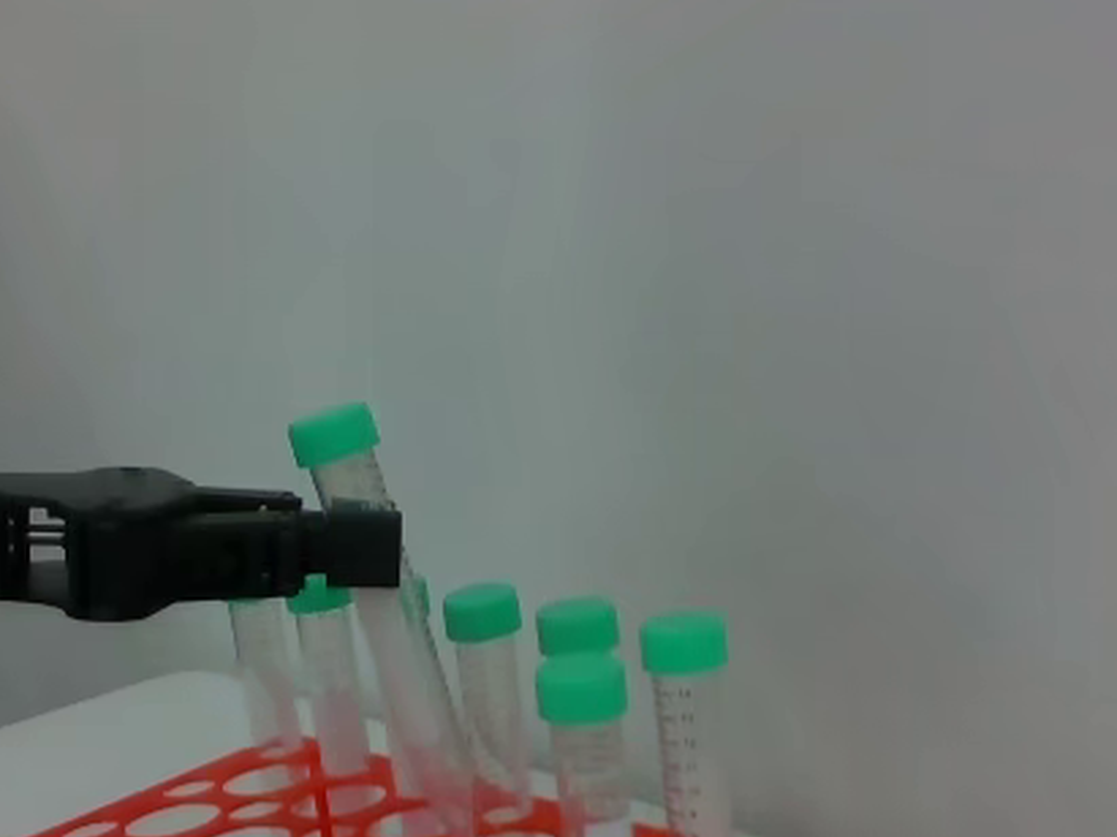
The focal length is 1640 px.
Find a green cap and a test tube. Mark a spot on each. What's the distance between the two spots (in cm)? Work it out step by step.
Green cap: at (324, 438), depth ≈ 39.0 cm
Test tube: at (585, 697), depth ≈ 37.2 cm
Offset across the image ≈ 8.6 cm
Depth offset = 39.0 - 37.2 = 1.8 cm
Total distance = √(offset across the image² + depth offset²) = √(8.6² + 1.8²) = 8.8 cm
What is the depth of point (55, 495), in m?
0.353
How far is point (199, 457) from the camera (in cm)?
77.4
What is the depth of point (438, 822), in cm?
46.6
